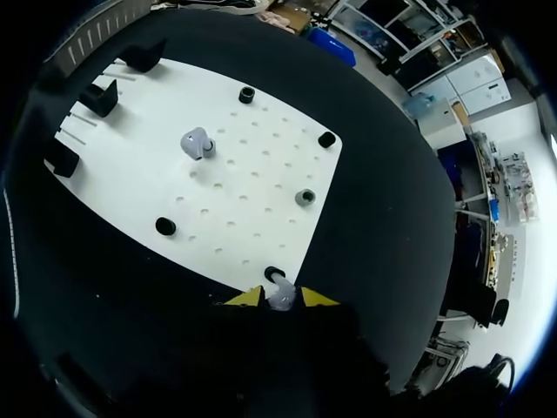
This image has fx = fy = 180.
Q: How far from the camera would you say pixel x=321, y=97 is (cm)?
A: 17.1
Q: How far from the camera would you say the black cup at pixel x=272, y=273 is (cm)?
A: 11.9
Q: How far from the camera would you say pixel x=372, y=159 is (cm)?
A: 18.6
Q: How far from the camera would you say pixel x=130, y=178 is (cm)?
A: 9.8
Q: How far from the camera would you say pixel x=238, y=258 is (cm)?
A: 12.1
Q: How far from the camera would you say pixel x=230, y=271 is (cm)?
A: 11.8
